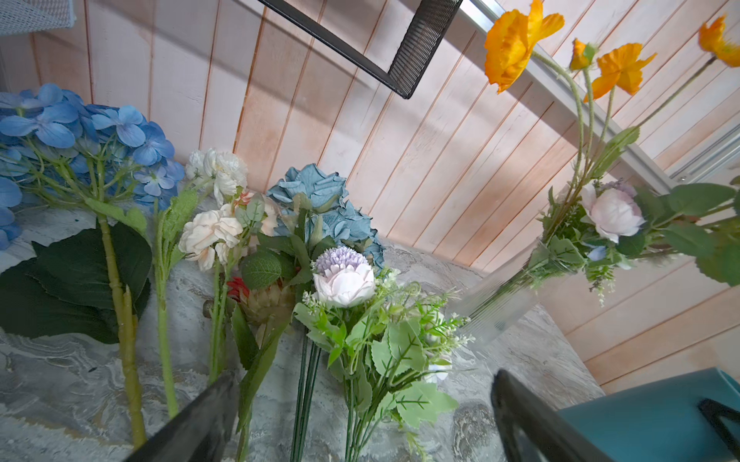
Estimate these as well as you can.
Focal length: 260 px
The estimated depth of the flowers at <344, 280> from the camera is 0.22 meters.
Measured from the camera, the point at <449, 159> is 0.52 meters away.
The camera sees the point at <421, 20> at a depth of 0.30 meters.
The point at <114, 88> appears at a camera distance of 0.37 meters.
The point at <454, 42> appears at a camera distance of 0.40 meters.
